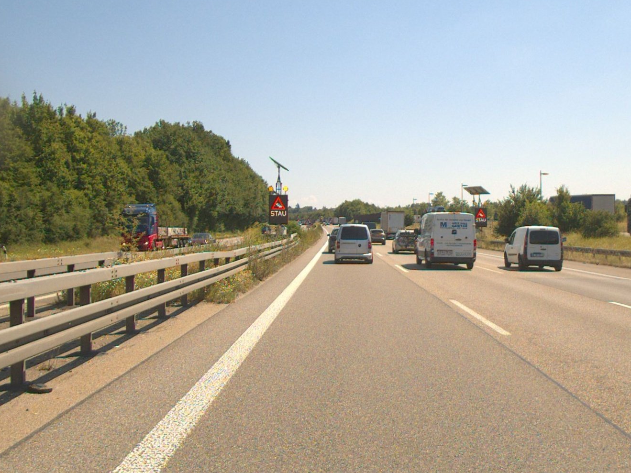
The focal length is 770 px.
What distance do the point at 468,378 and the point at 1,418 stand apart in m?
4.47

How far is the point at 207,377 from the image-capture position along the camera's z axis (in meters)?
8.14

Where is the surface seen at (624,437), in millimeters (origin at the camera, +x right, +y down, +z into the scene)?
(2351, 1466, 5773)

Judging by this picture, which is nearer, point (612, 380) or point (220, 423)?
point (220, 423)

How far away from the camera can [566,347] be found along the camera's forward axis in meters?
10.3

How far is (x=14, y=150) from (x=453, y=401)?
218 feet

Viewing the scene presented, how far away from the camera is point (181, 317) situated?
1381cm

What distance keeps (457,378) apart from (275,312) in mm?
6789

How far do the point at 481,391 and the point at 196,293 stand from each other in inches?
386

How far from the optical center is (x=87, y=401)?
702 centimetres

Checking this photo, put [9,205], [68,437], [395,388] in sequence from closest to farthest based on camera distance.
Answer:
[68,437], [395,388], [9,205]

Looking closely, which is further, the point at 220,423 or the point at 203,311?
the point at 203,311

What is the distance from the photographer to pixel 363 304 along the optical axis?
1594 centimetres

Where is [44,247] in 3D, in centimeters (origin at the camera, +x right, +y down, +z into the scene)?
(-2372, 95, 6936)

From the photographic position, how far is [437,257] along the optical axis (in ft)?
101

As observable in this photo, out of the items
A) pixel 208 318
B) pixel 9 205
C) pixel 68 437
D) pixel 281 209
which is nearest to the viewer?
pixel 68 437

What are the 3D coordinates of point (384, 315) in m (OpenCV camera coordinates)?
(1.25, 1.38, 13.98)

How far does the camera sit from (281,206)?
5641 centimetres

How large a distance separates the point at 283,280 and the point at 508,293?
23.9 feet

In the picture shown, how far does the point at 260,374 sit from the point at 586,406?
3.39 m

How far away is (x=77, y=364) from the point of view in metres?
9.14

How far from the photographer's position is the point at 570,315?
14.0 meters
